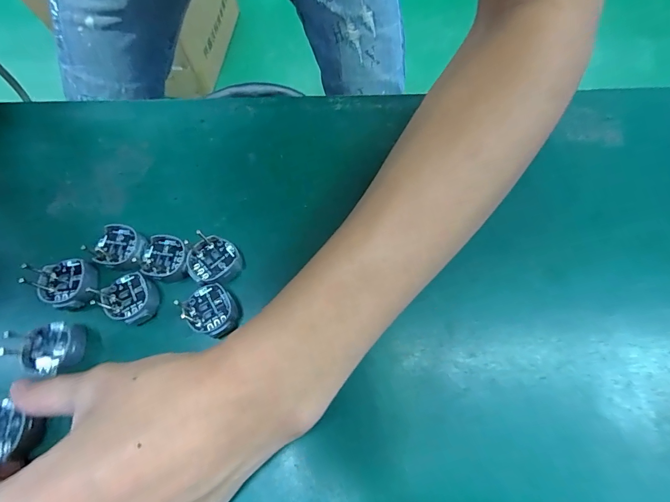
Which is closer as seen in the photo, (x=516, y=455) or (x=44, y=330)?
(x=516, y=455)

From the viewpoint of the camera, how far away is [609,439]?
178 millimetres

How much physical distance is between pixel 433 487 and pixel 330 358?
0.08 meters

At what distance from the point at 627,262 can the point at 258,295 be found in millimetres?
221

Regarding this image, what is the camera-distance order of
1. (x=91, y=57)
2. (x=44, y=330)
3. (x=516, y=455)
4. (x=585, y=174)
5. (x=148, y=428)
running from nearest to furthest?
(x=148, y=428)
(x=516, y=455)
(x=44, y=330)
(x=585, y=174)
(x=91, y=57)

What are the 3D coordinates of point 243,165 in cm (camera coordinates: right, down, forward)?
(-6.0, -5.6, 23.9)

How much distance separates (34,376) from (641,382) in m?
0.31

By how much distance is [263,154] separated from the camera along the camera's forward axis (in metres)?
0.24

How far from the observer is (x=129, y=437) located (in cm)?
13.5

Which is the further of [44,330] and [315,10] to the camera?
[315,10]

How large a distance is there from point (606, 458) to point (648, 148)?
0.19 m

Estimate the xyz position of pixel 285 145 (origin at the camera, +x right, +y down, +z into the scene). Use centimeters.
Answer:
(-3.3, -7.1, 24.5)

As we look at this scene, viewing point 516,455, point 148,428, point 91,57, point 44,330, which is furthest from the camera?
point 91,57

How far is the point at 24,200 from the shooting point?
0.24m

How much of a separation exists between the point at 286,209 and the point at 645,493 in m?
0.23

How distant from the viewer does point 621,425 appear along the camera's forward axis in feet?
0.59

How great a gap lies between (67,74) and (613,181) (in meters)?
0.59

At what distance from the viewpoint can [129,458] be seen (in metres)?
0.13

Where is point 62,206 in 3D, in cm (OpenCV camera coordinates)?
(-17.5, -2.9, 23.4)

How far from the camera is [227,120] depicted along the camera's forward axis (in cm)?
25.3

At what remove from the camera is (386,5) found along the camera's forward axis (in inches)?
17.91

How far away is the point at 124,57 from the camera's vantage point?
1.490 feet

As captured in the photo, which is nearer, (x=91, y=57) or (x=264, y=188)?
(x=264, y=188)
